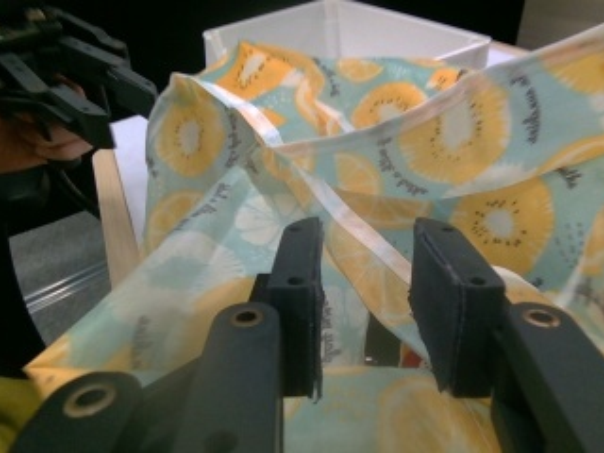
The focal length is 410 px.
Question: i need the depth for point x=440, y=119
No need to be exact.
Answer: The camera sees point x=440, y=119 at a depth of 162 millimeters.

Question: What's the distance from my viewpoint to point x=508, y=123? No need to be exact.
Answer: Point x=508, y=123 lies at roughly 155 millimeters from the camera.

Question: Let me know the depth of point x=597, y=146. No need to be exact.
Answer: Point x=597, y=146 sits 140 millimeters from the camera.

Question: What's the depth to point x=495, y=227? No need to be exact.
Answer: The camera is separated from point x=495, y=227 by 171 millimeters.

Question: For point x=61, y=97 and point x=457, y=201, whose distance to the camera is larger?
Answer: Between point x=457, y=201 and point x=61, y=97, the one that lies farther from the camera is point x=61, y=97.

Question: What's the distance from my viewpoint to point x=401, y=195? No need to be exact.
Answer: The range from the camera to point x=401, y=195 is 176 millimeters.

